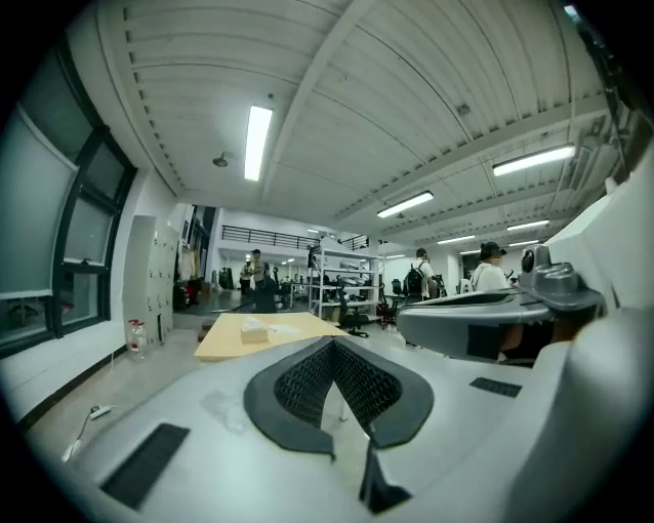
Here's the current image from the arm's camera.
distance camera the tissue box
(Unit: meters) 0.85 metres
